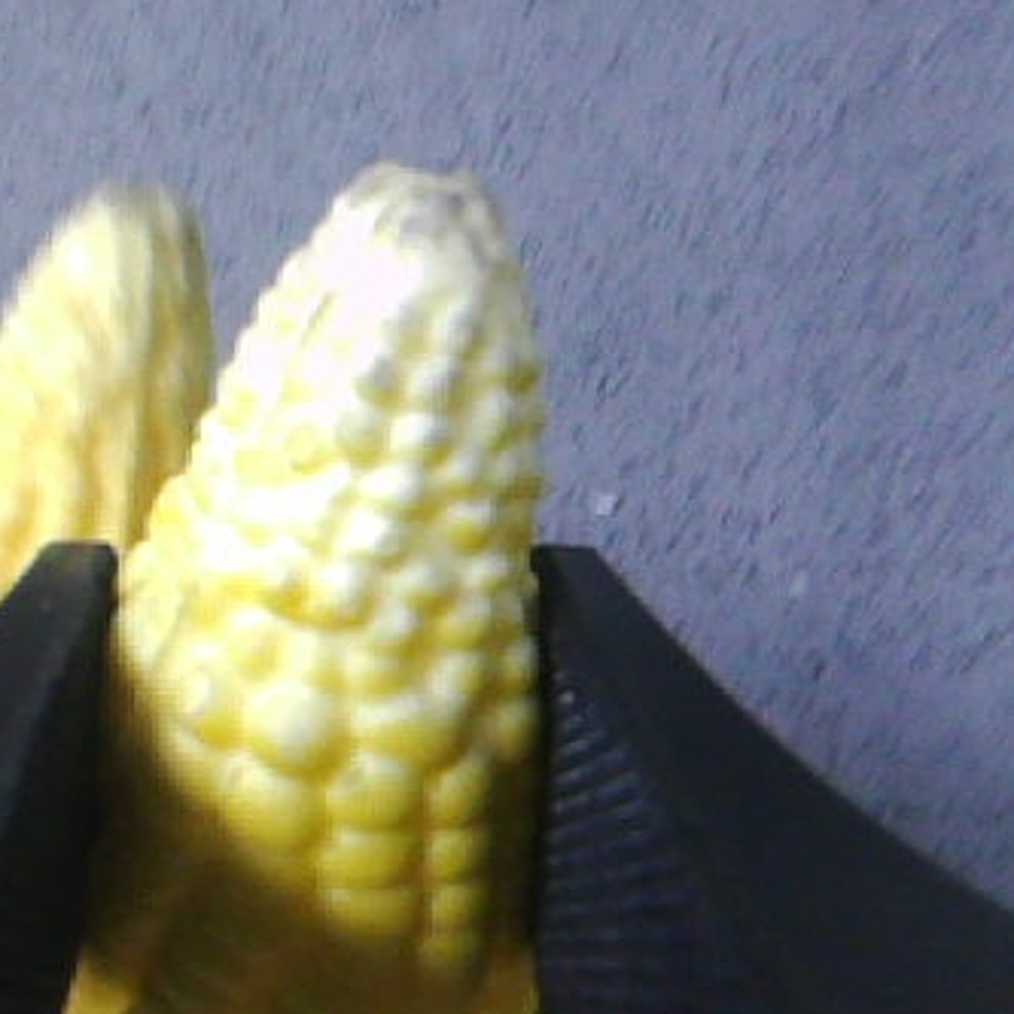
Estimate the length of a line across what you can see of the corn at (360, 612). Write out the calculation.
Actual span ≈ 2.9 cm
Opposite edges: (116, 610), (530, 615)
Span in pixels = √((530 − 116)² + (615 − 610)²) = 414 px
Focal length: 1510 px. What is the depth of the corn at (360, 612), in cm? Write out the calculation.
Depth = focal length × actual span ÷ span in pixels = 1510 × 2.9 ÷ 414 = 10.6 cm
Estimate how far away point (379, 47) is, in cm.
41.4
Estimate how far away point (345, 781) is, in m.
0.096
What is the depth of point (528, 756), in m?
0.103
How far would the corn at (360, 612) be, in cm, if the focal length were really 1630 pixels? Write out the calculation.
Depth = focal length × actual span ÷ span in pixels = 1630 × 2.9 ÷ 414 = 11.4 cm
